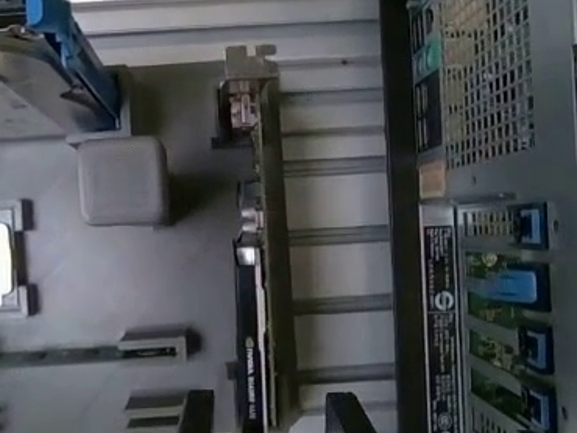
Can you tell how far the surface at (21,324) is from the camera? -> 32.8 centimeters
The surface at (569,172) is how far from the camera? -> 19.7 centimeters
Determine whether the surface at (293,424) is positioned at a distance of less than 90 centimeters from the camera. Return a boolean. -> true
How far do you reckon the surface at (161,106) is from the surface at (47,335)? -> 14.2 centimeters
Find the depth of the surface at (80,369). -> 33.1 centimeters
